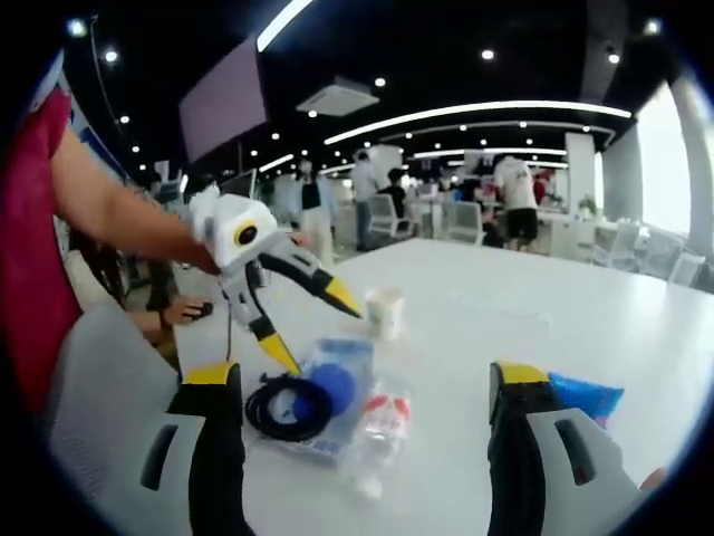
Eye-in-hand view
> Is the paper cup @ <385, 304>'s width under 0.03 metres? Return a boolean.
false
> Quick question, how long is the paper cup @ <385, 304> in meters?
0.091 metres, roughly.
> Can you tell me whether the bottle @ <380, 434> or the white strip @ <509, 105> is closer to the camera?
Closer: the bottle
